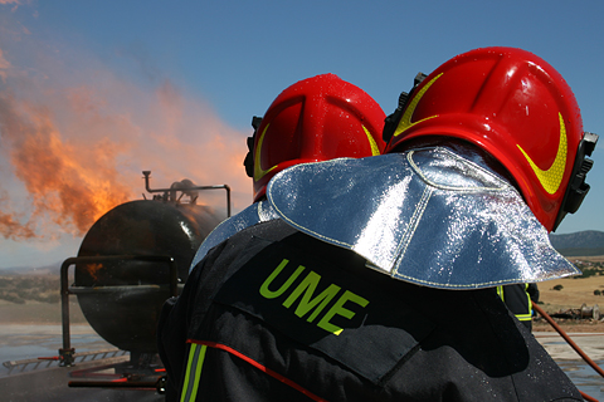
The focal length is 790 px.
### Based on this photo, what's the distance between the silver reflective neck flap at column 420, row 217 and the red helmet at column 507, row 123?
31.0 cm.

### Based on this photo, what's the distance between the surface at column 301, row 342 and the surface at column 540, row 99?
54.3 cm.

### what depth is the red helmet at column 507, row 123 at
111.1 cm.

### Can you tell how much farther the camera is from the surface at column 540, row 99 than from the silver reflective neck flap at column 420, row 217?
27.2 cm.

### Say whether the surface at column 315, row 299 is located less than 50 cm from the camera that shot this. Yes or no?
No.

